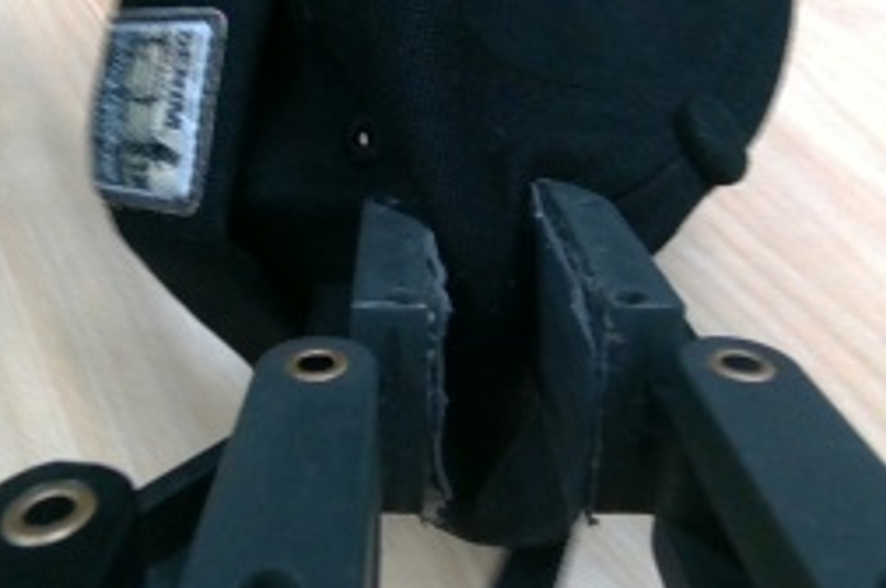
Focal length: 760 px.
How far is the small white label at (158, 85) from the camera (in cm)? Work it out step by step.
True size ≈ 2.9 cm
Opposite edges: (144, 207), (168, 9)
Size in pixels = √((168 - 144)² + (207 - 9)²) = 199 px
Distance from the camera = focal length × true size / size in pixels = 760 × 2.9 / 199 = 11.1 cm
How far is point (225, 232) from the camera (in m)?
0.11
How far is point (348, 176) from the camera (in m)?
0.10
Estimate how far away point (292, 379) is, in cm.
6.7
